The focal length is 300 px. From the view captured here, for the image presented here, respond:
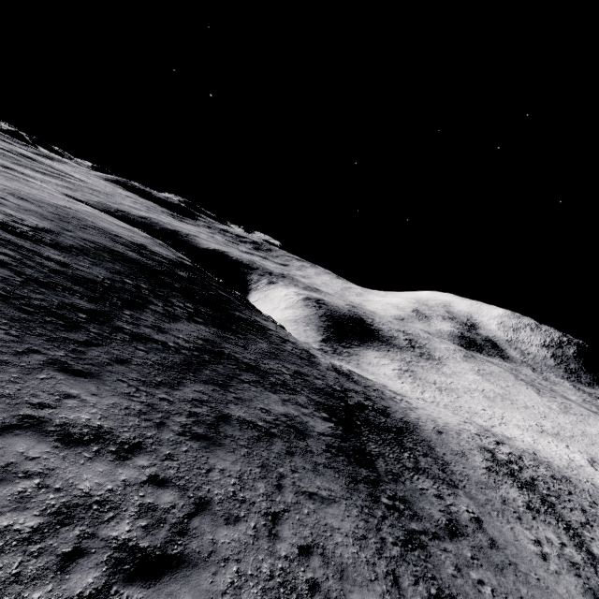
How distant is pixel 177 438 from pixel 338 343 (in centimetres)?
7056

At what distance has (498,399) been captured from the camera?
6981cm

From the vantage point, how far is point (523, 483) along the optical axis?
25734 millimetres

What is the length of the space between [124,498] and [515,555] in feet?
61.6

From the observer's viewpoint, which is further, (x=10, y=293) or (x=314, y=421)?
(x=314, y=421)

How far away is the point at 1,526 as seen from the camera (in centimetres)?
457

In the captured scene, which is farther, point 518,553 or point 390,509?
point 518,553

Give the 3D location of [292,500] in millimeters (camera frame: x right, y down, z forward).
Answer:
(-217, 6200, 9250)

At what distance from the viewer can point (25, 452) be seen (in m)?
5.82

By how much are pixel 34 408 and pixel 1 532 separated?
9.74 ft

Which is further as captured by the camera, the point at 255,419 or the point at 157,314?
the point at 157,314

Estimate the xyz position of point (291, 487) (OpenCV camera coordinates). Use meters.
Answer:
(-0.26, 6.16, 9.84)

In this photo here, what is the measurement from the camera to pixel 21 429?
20.4 feet

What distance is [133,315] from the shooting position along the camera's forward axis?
47.0 feet

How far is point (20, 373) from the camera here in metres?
7.49

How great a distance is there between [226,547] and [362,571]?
4.30m

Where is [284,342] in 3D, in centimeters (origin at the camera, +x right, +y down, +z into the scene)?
(-142, 391, 2753)

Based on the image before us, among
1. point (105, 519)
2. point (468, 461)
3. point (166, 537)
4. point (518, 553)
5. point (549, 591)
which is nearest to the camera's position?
point (105, 519)

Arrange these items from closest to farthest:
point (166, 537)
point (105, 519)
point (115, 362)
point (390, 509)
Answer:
point (105, 519)
point (166, 537)
point (115, 362)
point (390, 509)

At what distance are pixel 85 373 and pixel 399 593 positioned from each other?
35.6ft

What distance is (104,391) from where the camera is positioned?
8672mm

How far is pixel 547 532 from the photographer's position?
19.5 metres

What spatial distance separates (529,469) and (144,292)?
3838cm
